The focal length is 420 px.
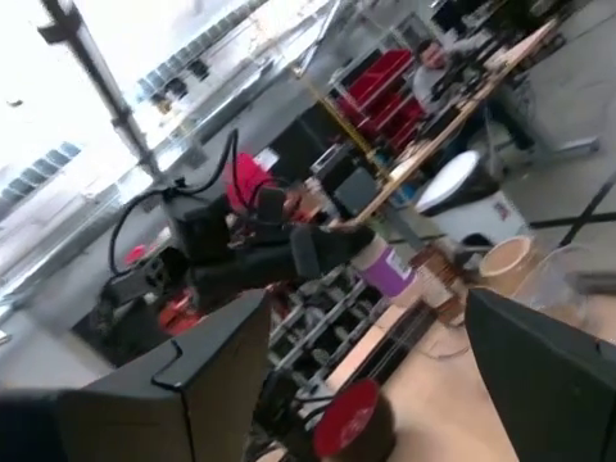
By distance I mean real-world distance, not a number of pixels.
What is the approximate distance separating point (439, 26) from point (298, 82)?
1644 millimetres

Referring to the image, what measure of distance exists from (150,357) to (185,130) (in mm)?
4650

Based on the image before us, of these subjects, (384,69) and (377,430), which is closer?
(377,430)

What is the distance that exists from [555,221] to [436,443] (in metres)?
2.181

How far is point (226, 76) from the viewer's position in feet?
14.549

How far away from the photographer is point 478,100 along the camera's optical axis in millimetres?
2325

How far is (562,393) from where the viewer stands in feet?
0.221

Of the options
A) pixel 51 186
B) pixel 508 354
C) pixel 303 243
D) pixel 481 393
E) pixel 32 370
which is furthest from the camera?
pixel 32 370

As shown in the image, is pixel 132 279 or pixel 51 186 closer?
pixel 132 279

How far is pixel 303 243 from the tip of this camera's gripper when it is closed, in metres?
0.304

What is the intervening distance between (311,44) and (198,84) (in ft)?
4.714

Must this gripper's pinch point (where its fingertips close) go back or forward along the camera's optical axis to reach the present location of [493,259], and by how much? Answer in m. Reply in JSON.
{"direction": "forward", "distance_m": 0.328}

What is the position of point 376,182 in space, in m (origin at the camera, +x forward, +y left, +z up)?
(2.317, -0.386, 0.269)

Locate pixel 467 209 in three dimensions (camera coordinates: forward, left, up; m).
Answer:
(2.062, -0.809, 0.107)

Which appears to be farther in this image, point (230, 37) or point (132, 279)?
point (230, 37)

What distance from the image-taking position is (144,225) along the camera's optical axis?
421.4cm

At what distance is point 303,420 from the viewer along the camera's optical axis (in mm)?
628

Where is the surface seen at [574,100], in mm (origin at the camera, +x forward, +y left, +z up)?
(3332, -2215, 1084)

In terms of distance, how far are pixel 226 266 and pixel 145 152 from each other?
3612 millimetres

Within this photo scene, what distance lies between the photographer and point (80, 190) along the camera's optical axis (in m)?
3.860

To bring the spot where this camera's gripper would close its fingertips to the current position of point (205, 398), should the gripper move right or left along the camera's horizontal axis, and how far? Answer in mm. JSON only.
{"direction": "left", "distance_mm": 32}

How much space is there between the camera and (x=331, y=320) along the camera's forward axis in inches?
89.72

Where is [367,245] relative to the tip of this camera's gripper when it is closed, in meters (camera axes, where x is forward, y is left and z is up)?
(0.383, -0.056, 0.002)

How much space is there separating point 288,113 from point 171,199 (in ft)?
14.634

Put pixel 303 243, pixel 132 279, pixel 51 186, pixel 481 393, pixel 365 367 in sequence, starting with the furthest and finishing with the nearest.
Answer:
1. pixel 51 186
2. pixel 365 367
3. pixel 132 279
4. pixel 481 393
5. pixel 303 243

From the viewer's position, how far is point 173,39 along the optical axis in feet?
12.307

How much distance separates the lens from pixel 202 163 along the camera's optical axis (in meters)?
4.493
